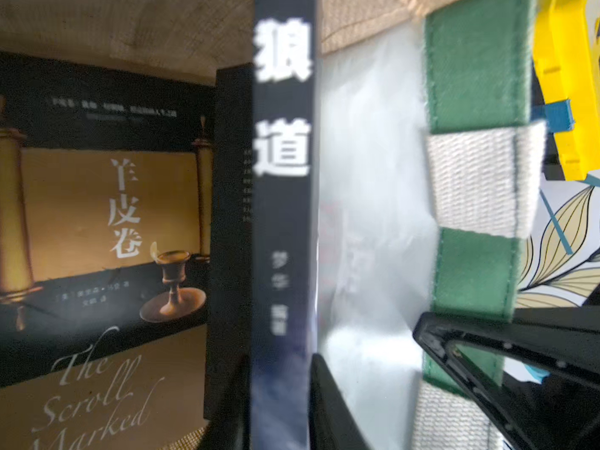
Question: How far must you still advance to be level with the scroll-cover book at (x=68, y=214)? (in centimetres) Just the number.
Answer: 5

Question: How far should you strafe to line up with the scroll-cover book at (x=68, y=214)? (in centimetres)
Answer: left: 9

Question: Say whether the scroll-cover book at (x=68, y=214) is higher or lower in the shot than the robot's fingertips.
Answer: higher

